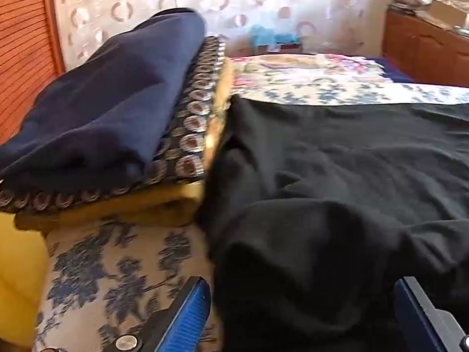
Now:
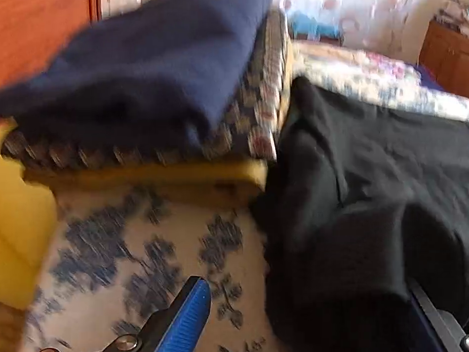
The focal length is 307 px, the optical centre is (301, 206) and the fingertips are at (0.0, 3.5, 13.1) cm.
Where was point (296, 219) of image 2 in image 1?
[215, 225]
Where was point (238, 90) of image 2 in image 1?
[169, 124]
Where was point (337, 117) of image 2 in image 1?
[273, 127]
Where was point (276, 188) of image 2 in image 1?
[213, 200]
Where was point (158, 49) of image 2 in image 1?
[99, 103]
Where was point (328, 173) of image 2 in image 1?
[250, 181]
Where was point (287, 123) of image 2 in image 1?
[222, 141]
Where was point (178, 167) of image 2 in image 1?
[131, 196]
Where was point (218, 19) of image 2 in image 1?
[144, 67]
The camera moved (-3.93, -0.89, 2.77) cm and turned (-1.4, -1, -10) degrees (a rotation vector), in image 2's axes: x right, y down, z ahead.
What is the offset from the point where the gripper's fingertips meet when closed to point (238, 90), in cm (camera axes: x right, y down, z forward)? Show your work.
Same point in image 1: (169, 124)
Lens distortion: too large to triangulate
Depth by eye ~ 15.9 cm
Right of the camera ~ -3.5 cm
Down from the camera ~ -6.4 cm
From the fingertips = (right, down, depth) - fingertips = (-3.5, -6.4, 15.9) - (0.0, 3.5, 13.1) = (-3.5, -9.9, 2.8) cm
Between the fingers? no
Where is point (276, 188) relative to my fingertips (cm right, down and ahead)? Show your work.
Same point in image 1: (213, 200)
Lens distortion: small
Corrected for the turn = (213, 200) rotated by (1.4, 1, 10) degrees = (222, 178)
Parallax in x = 222 - 276 = -54 px
Pixels from centre = 222 - 301 = -79 px
Depth = (focal length * move right - pixels from centre * move ahead) / parallax = (307 * (-3.93) - (-79) * 2.77) / (-54) = (-1206.51 - (-218.83)) / (-54) = -987.68 / (-54) = 18.3 cm
Right of the camera = (x - centre x) * depth / focal length = (276 - 301) * 18.3 / 307 = -1.5 cm
Down from the camera = (y - centre y) * depth / focal length = (188 - 206) * 18.3 / 307 = -1.1 cm
From the fingertips = (right, down, depth) - fingertips = (-1.5, -1.1, 18.3) - (0.0, 3.5, 13.1) = (-1.5, -4.6, 5.2) cm
Between the fingers? no
